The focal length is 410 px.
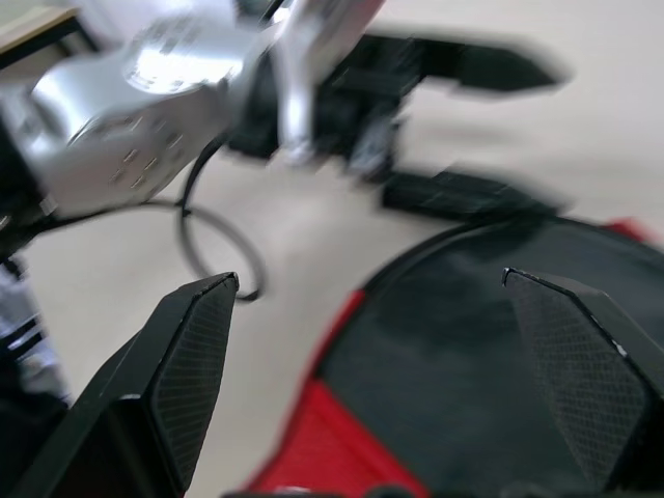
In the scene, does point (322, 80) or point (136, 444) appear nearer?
point (136, 444)

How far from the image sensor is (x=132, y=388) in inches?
2.37

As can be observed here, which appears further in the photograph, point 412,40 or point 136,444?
point 412,40

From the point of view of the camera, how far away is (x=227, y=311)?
0.10 meters

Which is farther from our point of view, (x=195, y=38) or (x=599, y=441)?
(x=195, y=38)

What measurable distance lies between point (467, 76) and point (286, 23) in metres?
0.09

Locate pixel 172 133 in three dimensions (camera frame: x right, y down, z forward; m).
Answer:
(-0.068, -0.051, 0.180)

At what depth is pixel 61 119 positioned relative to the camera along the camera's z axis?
157mm

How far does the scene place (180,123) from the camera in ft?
0.59

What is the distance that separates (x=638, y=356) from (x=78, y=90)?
19.4 centimetres

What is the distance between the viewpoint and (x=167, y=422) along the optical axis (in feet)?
0.21

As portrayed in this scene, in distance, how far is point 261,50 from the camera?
0.599ft

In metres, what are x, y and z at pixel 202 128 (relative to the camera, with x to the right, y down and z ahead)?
(-0.057, -0.056, 0.189)

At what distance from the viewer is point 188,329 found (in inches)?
2.88

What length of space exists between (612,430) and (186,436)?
0.07 meters

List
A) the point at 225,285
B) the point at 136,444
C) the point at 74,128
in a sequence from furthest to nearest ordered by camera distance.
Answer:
the point at 74,128
the point at 225,285
the point at 136,444

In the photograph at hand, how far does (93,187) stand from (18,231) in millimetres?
34

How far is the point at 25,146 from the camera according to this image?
153 millimetres

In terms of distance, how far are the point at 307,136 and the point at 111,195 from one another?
0.09 m

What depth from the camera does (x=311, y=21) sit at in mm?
159

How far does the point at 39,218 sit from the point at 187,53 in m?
0.10

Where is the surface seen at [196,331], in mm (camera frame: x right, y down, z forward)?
(-24, 16, 77)

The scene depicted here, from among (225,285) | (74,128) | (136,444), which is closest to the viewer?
(136,444)
